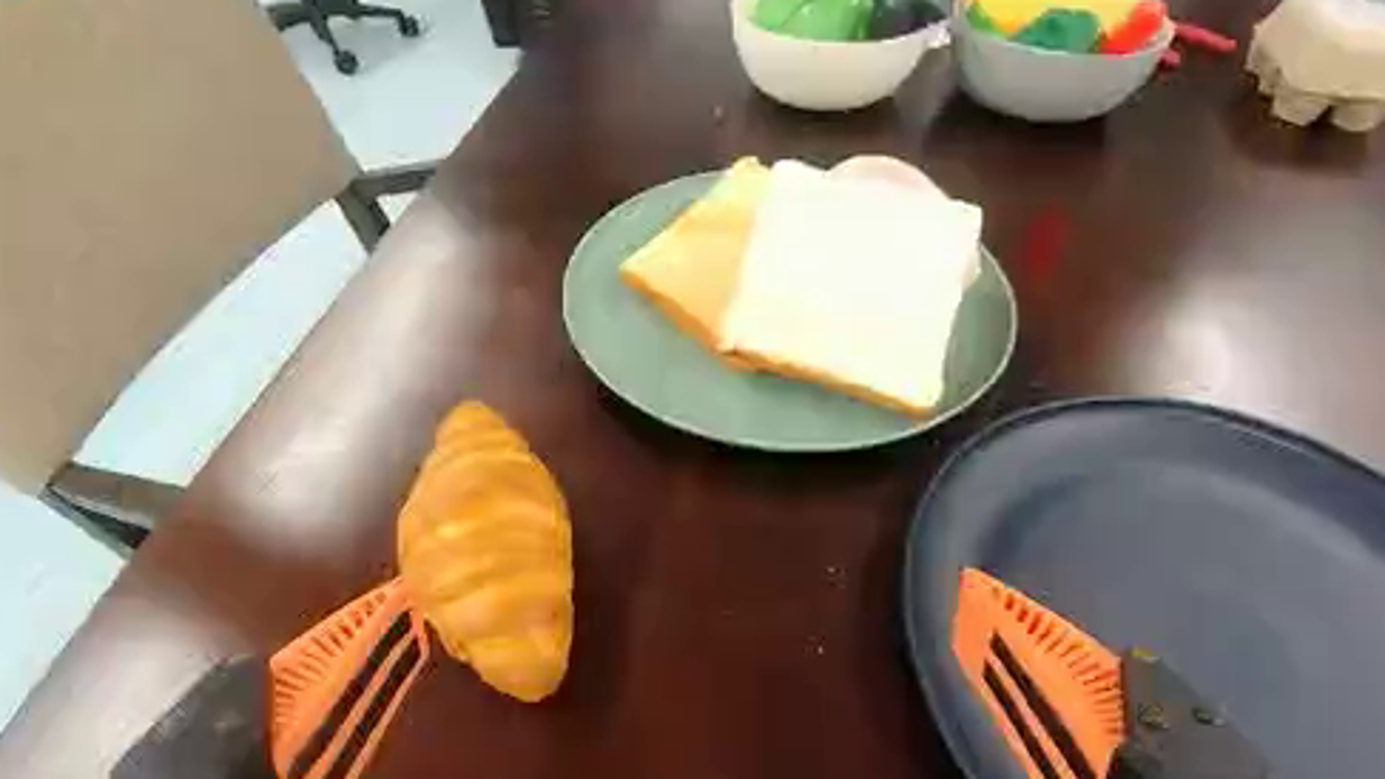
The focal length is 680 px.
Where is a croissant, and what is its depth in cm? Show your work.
Location: (482, 521)
Opposite edges: (399, 551), (570, 551)
Size in pixels = 570 − 399 = 171 px
Real size ≈ 5.9 cm
Depth = focal length × real size ÷ size in pixels = 680 × 5.9 ÷ 171 = 23.5 cm
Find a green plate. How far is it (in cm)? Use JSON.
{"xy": [627, 342], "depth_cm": 37.7}
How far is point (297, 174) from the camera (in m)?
0.64
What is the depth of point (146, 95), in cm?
50.0
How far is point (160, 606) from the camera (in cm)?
28.2
